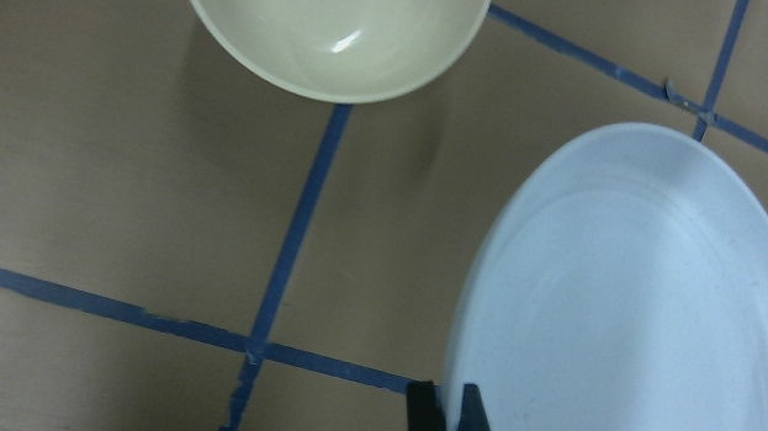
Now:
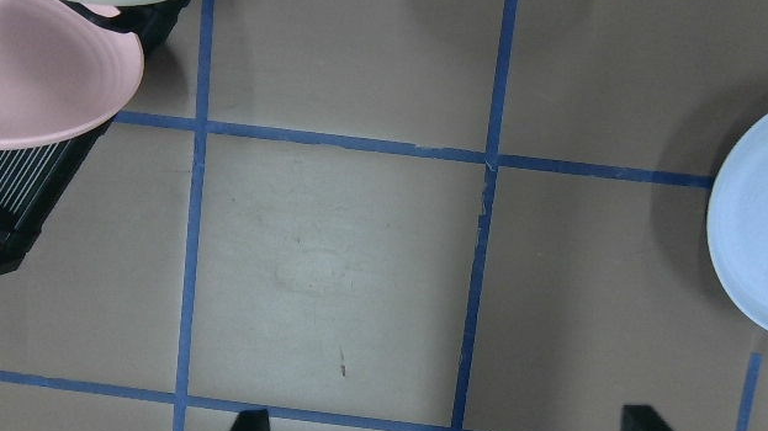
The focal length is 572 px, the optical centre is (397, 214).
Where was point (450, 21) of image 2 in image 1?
[239, 146]
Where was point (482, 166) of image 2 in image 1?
[239, 356]
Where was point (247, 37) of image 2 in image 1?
out of view
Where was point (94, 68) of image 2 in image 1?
out of view
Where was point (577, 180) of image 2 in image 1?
[365, 394]
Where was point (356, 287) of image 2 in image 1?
out of view
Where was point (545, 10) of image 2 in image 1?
[369, 166]
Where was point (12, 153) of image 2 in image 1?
out of view
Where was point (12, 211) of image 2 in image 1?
out of view
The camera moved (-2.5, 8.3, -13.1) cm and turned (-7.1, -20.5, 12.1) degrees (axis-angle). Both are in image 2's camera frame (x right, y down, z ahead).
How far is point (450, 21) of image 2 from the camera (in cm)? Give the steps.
In image 1: (239, 146)
Lens distortion: small
Corrected for the turn = (239, 146) rotated by (7.1, 20.5, -12.1) degrees = (427, 89)
Shift in y = 89 − 21 = 68 px
Pixels from centre = 89 − 214 = -125 px
Depth = (focal length × move down − pixels from centre × move ahead) / shift = (572 × 8.3 − (-125) × (-13.1)) / 68 = (4747.6 − 1637.5) / 68 = 3110.1 / 68 = 45.7 cm
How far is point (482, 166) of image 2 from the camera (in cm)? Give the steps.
In image 1: (239, 356)
Lens distortion: small
Corrected for the turn = (239, 356) rotated by (7.1, 20.5, -12.1) degrees = (472, 287)
Shift in y = 287 − 166 = 121 px
Pixels from centre = 287 − 214 = 73 px
Depth = (focal length × move down − pixels from centre × move ahead) / shift = (572 × 8.3 − 73 × (-13.1)) / 121 = (4747.6 − (-956.3)) / 121 = 5703.9 / 121 = 47.1 cm
